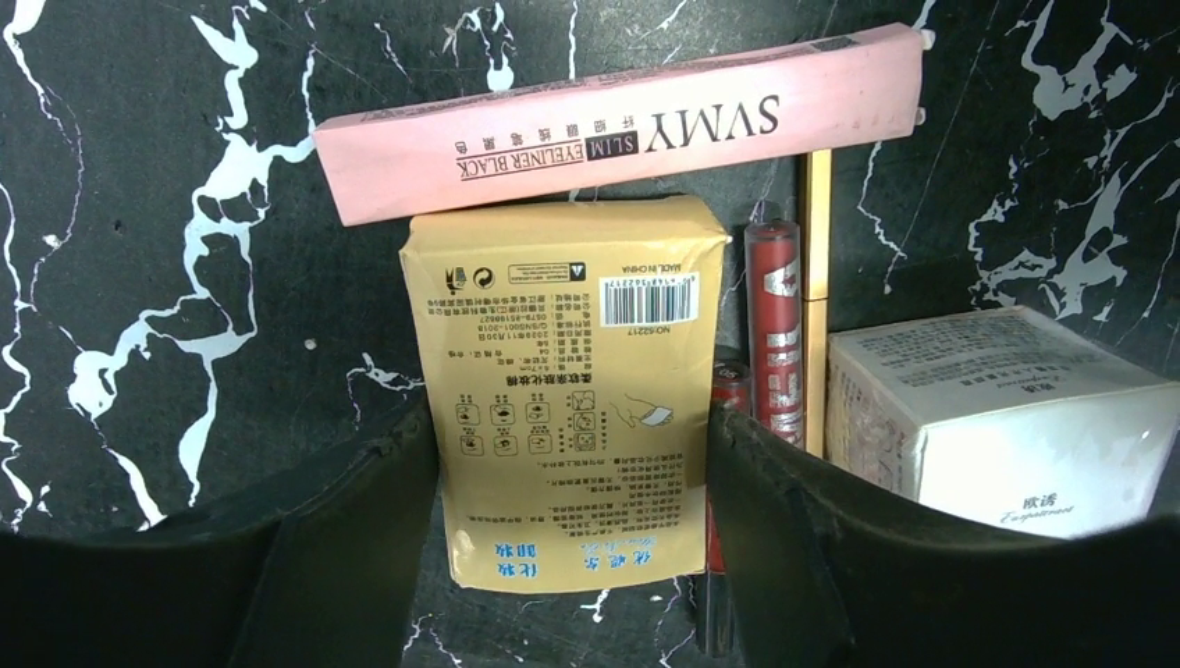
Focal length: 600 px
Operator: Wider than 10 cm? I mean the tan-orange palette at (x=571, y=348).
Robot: No
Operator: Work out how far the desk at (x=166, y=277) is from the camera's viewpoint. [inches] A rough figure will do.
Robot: ~6 in
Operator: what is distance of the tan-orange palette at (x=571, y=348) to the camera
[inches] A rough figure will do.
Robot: ~5 in
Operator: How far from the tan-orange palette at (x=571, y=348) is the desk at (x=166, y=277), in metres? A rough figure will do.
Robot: ~0.10 m
